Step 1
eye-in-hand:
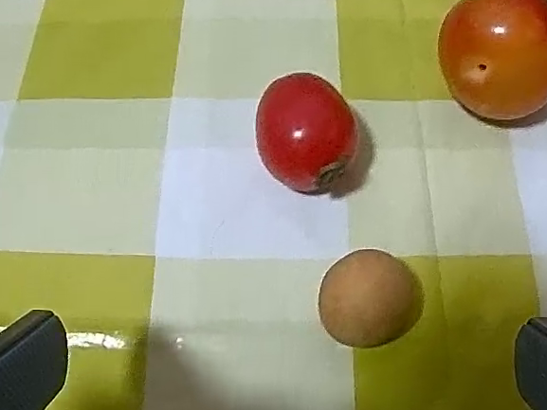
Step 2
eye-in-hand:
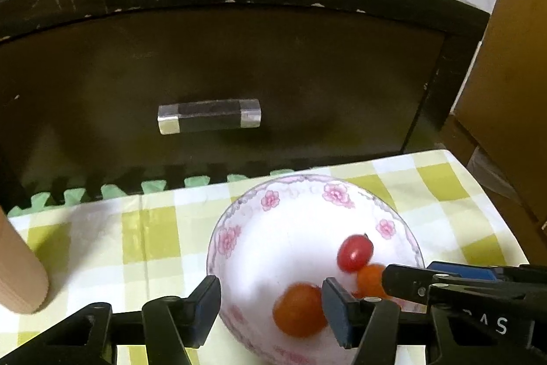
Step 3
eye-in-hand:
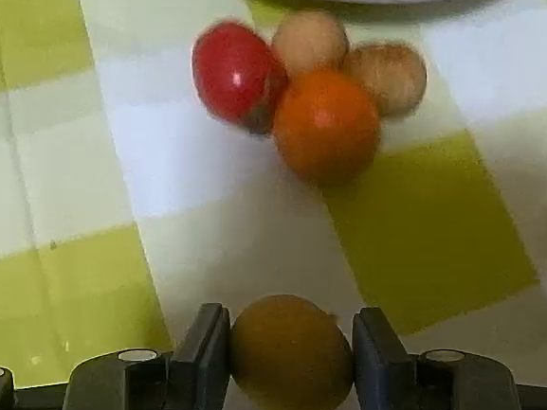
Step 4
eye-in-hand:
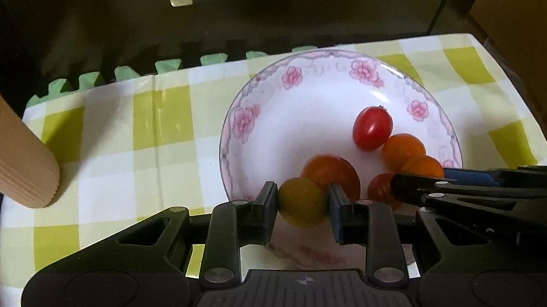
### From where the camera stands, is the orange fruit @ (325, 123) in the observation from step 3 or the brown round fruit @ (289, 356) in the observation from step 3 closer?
The brown round fruit

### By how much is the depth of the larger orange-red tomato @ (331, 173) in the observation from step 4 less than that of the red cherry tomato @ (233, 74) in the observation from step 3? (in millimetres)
38 millimeters

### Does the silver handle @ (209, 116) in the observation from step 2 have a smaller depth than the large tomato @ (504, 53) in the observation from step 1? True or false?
False

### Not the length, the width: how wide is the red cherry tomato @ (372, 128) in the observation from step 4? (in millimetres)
Around 36 millimeters

